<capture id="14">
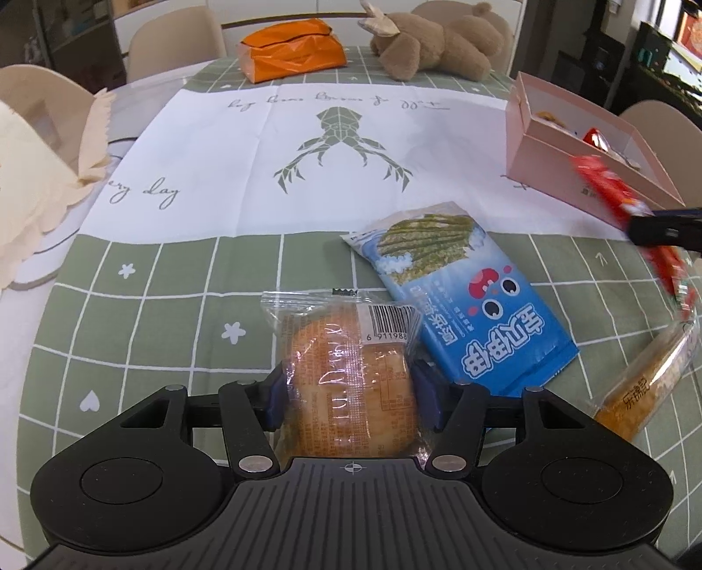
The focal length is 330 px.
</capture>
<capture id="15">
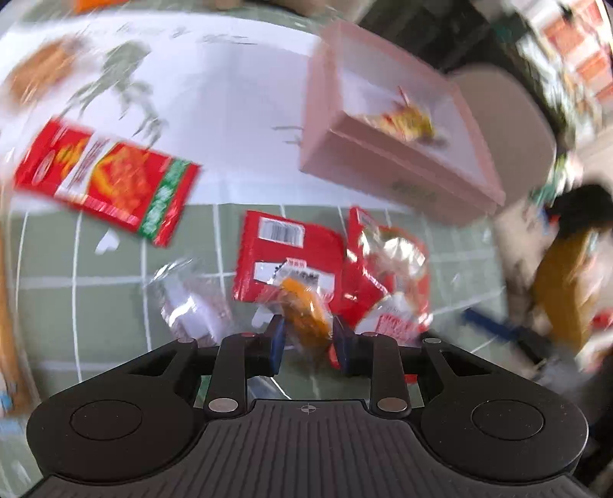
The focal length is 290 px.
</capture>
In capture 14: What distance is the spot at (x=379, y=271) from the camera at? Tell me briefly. 192 mm or so.
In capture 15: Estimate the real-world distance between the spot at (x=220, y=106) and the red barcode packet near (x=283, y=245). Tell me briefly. About 135 mm.
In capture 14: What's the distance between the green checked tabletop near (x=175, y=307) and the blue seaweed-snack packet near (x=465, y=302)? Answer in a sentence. I get 175 mm.
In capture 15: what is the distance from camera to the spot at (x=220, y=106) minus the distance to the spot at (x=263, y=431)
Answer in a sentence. The gap is 160 mm.
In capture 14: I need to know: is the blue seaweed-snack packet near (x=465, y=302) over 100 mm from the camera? yes
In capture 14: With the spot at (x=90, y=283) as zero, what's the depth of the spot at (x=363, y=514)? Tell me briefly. Roughly -135 mm.
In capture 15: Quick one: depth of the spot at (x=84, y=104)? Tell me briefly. 158 mm, roughly.
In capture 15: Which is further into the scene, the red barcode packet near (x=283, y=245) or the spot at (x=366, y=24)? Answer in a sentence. The spot at (x=366, y=24) is farther.
